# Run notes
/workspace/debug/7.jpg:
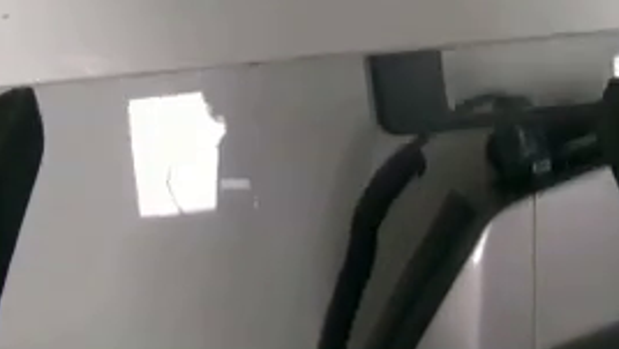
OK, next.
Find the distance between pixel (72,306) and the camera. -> 25.0 in.
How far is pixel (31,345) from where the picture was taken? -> 25.1 in.
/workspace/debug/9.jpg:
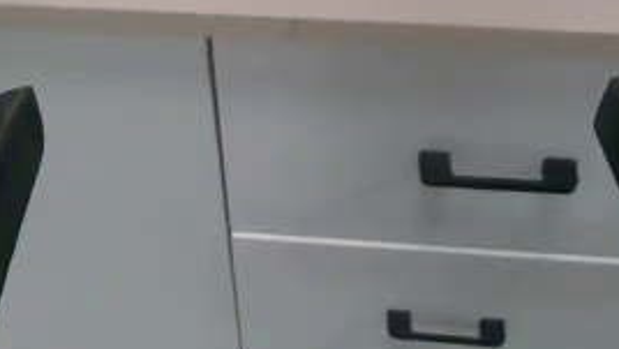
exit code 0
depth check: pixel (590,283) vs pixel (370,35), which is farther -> Pixel (590,283).
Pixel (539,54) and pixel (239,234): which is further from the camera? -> Pixel (239,234).
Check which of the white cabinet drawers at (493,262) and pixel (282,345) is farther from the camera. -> Pixel (282,345).
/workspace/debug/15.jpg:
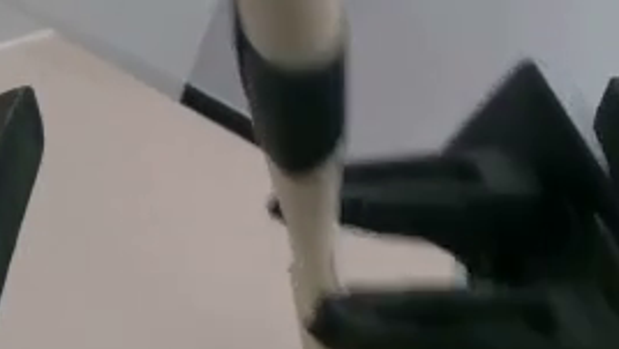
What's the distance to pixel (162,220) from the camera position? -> 26.7 in.
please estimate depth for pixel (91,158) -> 27.9 in.
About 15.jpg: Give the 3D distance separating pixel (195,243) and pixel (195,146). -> 7.4 in.
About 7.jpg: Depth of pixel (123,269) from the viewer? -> 24.9 in.
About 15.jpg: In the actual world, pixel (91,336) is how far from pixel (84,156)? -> 9.5 in.
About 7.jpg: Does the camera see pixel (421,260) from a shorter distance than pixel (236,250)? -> Yes.
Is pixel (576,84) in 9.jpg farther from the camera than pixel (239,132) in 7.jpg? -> No.
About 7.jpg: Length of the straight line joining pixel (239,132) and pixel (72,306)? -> 8.1 in.
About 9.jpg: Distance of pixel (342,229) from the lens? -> 22.2 in.
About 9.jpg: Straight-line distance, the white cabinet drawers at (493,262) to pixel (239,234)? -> 7.7 in.
